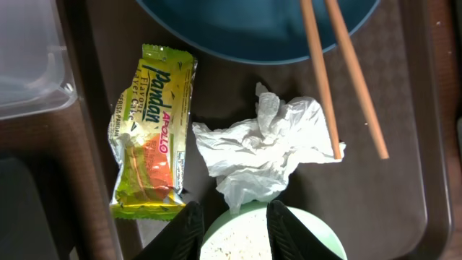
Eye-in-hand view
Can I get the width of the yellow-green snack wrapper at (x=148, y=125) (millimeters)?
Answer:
56 mm
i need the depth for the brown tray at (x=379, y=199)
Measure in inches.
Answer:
8.8 in
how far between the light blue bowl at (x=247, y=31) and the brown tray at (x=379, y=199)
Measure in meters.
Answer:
0.199 m
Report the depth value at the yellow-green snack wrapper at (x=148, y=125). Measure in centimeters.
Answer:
18.2 cm
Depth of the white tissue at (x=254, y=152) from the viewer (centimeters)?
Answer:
18.2 cm
